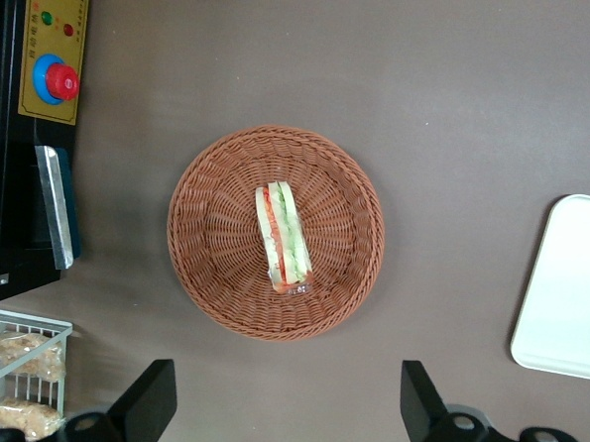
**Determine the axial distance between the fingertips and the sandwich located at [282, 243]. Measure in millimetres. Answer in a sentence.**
Depth-wise, along the approach, the sandwich located at [282, 243] lies in front of the fingers by 312 millimetres.

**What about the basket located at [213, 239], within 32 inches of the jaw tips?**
yes

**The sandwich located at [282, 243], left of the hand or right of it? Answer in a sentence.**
To grasp the sandwich located at [282, 243], the jaws have to slide left.

